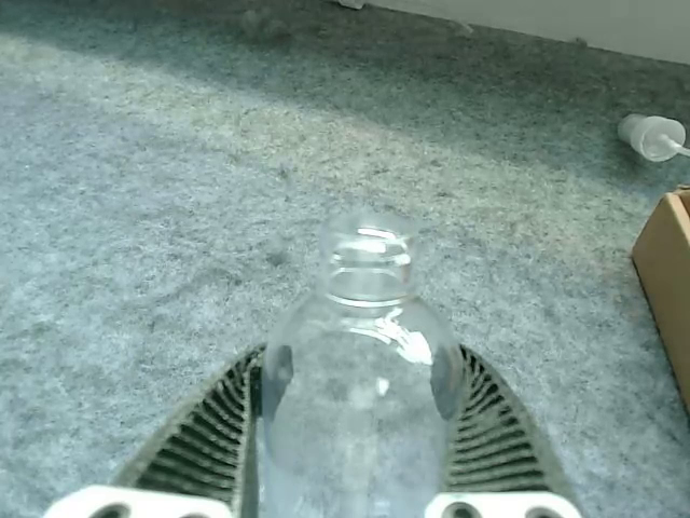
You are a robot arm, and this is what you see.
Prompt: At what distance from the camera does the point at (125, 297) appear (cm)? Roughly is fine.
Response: about 23 centimeters

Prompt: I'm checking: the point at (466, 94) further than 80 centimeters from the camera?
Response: no

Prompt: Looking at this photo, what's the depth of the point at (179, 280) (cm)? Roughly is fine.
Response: about 24 centimeters

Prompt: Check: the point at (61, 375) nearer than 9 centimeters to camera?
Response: no

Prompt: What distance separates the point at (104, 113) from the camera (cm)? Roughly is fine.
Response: about 32 centimeters

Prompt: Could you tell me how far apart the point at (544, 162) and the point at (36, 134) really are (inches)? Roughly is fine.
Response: about 12 inches

